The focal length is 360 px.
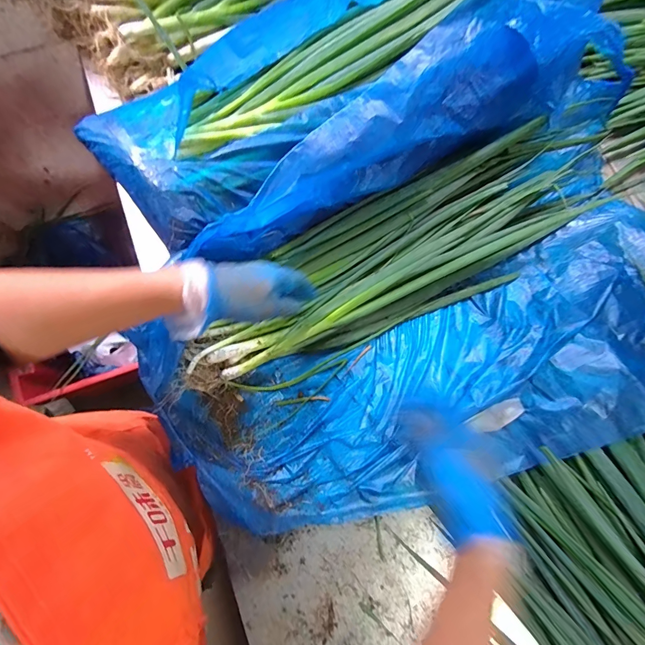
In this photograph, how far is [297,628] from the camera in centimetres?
46.4

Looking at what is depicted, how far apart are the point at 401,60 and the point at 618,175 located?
0.450m

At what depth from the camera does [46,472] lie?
0.217m

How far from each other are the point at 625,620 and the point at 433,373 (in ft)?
1.166

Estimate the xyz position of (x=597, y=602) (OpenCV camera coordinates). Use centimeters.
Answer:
(33.6, 34.2, 44.3)

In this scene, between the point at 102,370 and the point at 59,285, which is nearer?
the point at 59,285

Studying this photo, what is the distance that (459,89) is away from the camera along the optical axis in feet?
1.457

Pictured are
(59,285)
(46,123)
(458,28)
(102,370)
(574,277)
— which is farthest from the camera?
(102,370)

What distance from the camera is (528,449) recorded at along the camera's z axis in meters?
0.477

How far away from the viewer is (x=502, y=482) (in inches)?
18.79

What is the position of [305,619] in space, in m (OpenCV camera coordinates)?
(-0.022, 0.383, 0.467)

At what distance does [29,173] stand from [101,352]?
0.496 metres

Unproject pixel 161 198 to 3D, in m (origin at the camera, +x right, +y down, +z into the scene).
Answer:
(-0.187, -0.144, 0.420)

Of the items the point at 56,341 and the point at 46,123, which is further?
the point at 46,123

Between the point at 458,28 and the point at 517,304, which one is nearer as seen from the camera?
the point at 458,28

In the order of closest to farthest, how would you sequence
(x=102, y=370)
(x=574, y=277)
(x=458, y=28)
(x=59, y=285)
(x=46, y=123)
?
(x=59, y=285), (x=458, y=28), (x=574, y=277), (x=46, y=123), (x=102, y=370)

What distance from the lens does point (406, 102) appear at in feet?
1.390

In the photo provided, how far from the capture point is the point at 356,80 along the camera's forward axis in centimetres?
42.2

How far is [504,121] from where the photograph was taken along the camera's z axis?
0.518 metres

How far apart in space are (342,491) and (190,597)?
0.871ft

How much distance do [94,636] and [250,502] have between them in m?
0.299

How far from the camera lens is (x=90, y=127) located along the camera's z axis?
1.464 feet

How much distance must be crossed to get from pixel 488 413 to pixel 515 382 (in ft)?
0.184
